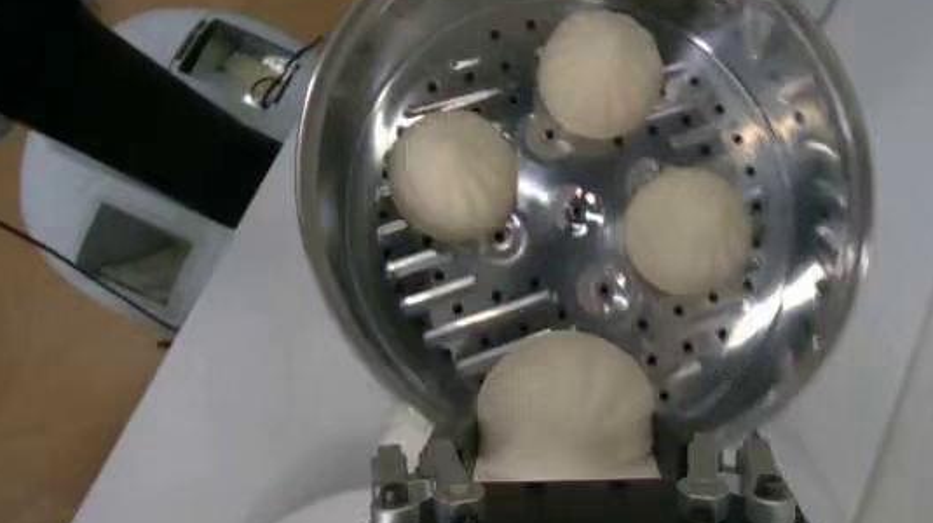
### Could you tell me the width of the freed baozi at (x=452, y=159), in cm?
6.7 centimetres

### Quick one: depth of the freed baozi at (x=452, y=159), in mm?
299 millimetres

